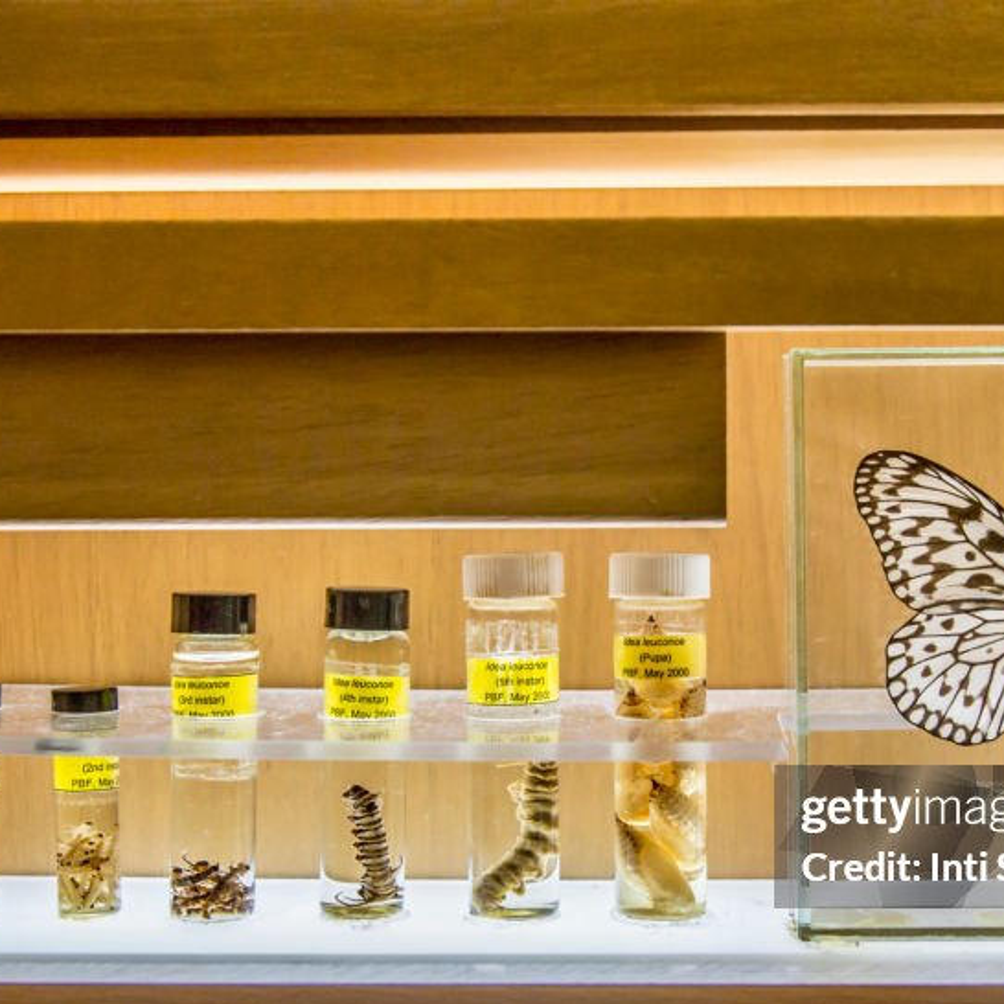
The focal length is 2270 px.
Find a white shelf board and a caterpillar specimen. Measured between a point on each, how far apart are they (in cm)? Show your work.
White shelf board: at (510, 942), depth: about 61.1 cm
Caterpillar specimen: at (530, 839), depth: about 63.1 cm
Offset in the image plane: about 2.6 cm
Depth offset = 63.1 - 61.1 = 2.0 cm
Straight-line distance = sqrt(offset in the image plane^2 + depth offset^2) = sqrt(2.6^2 + 2.0^2) = 3.3 cm
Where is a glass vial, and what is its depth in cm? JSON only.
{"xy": [659, 697], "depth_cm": 62.5}
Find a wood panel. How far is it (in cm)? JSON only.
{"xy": [558, 273], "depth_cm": 58.4}
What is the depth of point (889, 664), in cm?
60.1
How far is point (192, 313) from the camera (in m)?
0.587
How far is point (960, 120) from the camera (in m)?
0.593
